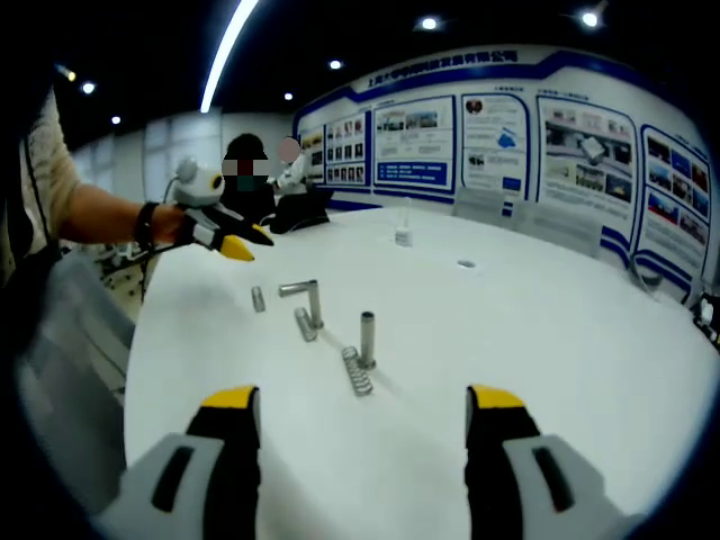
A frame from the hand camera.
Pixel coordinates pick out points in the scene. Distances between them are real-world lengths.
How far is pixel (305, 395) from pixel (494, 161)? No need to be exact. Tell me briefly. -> distance from pixel (305, 395) to pixel (494, 161) is roughly 2.23m
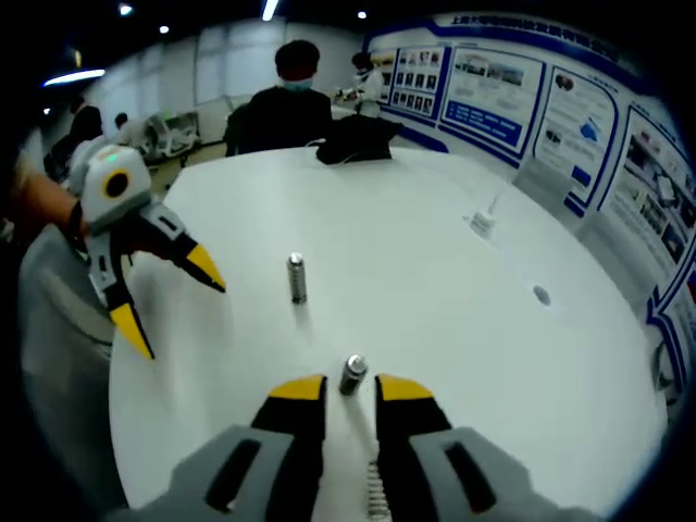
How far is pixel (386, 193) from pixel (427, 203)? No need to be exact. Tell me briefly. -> distance from pixel (386, 193) to pixel (427, 203) is roughly 0.09m
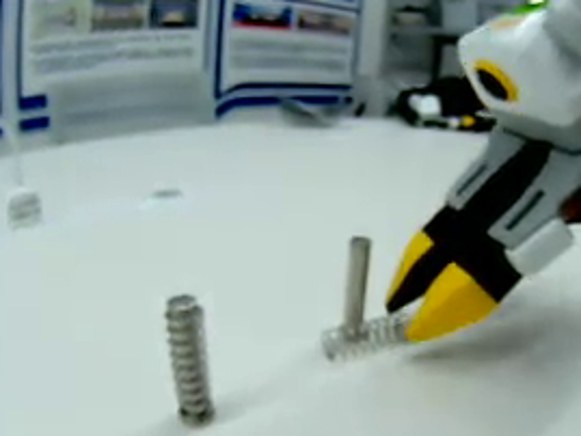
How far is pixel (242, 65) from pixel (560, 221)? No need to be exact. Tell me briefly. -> distance from pixel (242, 65) to pixel (560, 221) is roughly 2.37m
